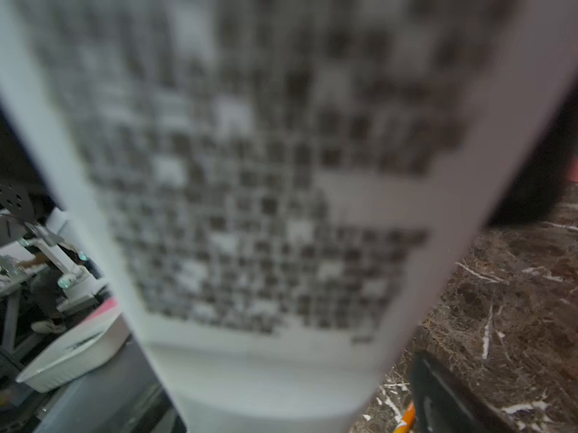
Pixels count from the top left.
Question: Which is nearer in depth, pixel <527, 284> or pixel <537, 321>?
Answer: pixel <537, 321>

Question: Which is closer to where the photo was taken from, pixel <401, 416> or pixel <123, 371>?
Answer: pixel <401, 416>

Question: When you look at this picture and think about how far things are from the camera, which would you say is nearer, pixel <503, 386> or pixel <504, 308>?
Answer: pixel <503, 386>

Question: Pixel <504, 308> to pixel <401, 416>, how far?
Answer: 20.1 cm

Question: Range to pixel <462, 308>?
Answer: 34.4 cm

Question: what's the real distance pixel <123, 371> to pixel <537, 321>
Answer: 77.4 cm

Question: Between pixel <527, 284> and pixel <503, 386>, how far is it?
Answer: 16.2 cm

